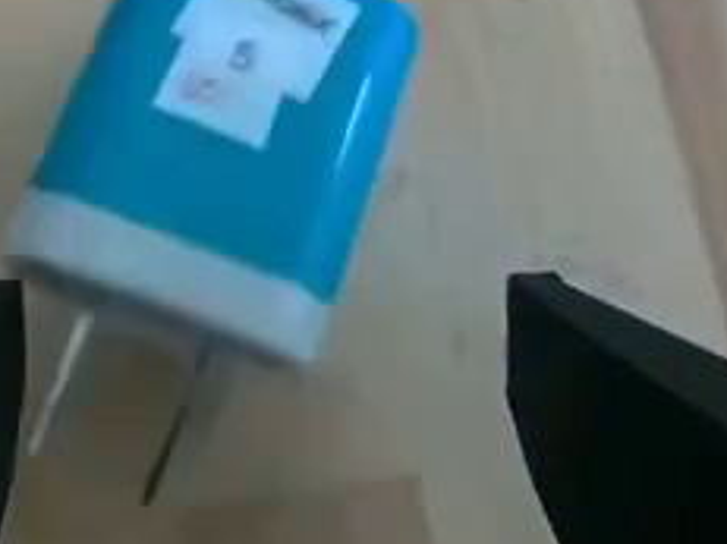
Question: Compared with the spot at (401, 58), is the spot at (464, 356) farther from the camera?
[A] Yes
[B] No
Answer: A

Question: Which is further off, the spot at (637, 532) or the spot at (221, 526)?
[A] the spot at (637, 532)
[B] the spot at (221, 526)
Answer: B

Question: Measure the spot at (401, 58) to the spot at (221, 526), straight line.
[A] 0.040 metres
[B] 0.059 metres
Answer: B

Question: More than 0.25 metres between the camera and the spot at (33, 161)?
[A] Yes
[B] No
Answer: B

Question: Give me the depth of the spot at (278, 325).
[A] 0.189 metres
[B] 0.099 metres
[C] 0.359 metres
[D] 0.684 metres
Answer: B

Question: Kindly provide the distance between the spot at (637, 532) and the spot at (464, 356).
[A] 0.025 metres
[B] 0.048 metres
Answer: B

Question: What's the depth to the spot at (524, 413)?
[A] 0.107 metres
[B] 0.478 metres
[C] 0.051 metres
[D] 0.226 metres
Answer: A

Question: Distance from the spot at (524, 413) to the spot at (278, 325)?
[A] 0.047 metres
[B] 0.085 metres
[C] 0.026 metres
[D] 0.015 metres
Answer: C

